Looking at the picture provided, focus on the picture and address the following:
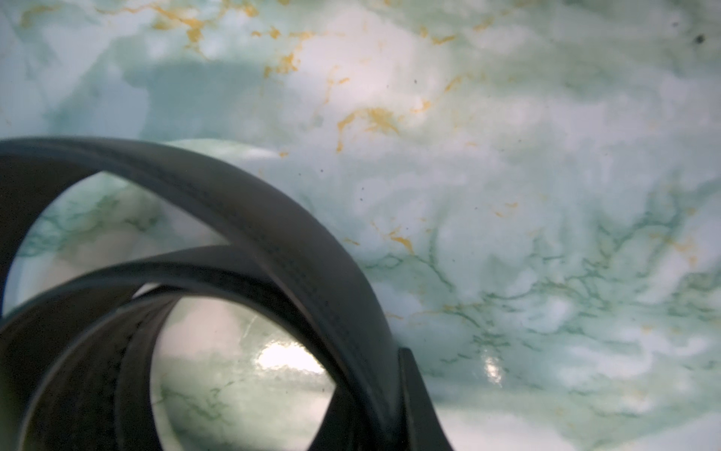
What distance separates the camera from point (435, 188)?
93mm

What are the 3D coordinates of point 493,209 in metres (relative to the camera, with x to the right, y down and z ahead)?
(0.044, -0.004, 0.092)

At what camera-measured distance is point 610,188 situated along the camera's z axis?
0.09 meters

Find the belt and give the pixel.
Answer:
[291,254]

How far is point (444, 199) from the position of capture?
93 millimetres

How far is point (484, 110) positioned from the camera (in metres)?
0.09

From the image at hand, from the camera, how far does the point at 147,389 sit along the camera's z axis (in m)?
0.11

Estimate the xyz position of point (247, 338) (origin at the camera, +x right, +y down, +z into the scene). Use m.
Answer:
(-0.052, 0.045, 0.102)

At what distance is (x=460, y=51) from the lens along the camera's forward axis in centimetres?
8.9

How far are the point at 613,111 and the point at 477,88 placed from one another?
48mm

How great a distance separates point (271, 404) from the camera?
0.10 m

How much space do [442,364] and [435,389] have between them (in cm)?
1.0

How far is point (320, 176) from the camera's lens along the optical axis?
0.10 meters

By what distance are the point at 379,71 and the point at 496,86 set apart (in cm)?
4.2

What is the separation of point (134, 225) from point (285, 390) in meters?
0.09
